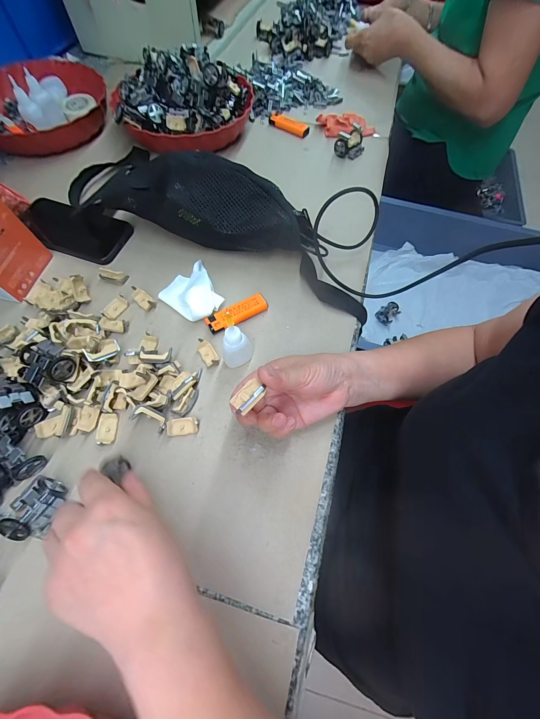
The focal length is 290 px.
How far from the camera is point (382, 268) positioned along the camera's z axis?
0.746 m

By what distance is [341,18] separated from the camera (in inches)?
30.53

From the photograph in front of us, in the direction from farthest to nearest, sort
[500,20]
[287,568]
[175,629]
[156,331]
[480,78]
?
[480,78] → [500,20] → [156,331] → [287,568] → [175,629]

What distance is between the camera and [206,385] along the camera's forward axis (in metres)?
0.336

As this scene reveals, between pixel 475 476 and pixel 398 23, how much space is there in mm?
863

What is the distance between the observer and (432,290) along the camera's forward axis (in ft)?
2.432

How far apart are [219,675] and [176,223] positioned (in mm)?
430

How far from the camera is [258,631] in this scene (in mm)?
243

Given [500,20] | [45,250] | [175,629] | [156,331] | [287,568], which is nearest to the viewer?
[175,629]

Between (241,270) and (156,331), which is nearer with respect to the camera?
(156,331)

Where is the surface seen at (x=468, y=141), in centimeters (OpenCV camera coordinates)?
(43.9, -48.2, 63.7)

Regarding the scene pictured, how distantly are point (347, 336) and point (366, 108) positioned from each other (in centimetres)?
54.5

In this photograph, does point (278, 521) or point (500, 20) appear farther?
point (500, 20)

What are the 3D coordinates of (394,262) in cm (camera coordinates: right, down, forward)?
(32.3, -25.3, 75.1)

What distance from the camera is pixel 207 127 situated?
19.06 inches

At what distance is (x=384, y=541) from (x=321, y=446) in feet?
0.321

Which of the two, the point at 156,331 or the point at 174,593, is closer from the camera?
the point at 174,593

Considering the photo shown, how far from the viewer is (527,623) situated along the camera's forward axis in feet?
0.430

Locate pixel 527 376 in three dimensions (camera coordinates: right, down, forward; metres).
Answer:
(0.157, 0.010, 0.176)

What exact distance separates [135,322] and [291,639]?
0.367 meters

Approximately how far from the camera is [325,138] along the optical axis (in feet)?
1.794

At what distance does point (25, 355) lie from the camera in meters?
0.312

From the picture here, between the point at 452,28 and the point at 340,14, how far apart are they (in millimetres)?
383
